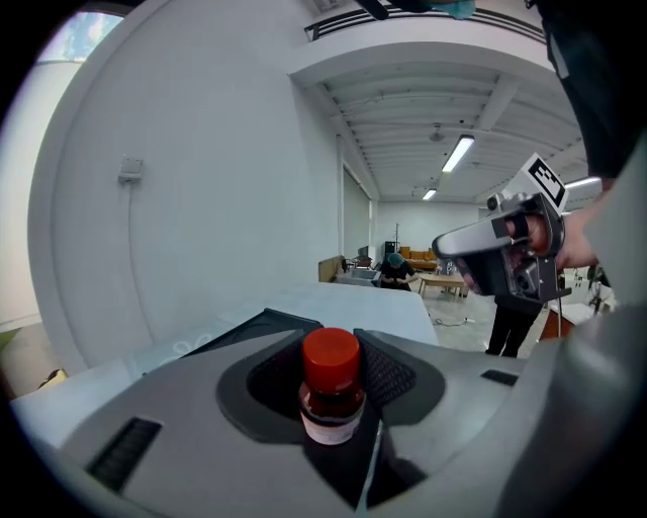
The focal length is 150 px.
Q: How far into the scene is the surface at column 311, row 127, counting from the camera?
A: 121.3 cm
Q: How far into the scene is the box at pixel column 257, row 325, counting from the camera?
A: 26.1 cm
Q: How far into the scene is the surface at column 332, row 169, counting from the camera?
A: 169.8 cm
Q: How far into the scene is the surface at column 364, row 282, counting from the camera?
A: 156.7 cm
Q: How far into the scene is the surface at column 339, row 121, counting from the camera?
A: 153.8 cm
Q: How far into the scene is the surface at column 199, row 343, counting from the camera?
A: 26.8 cm
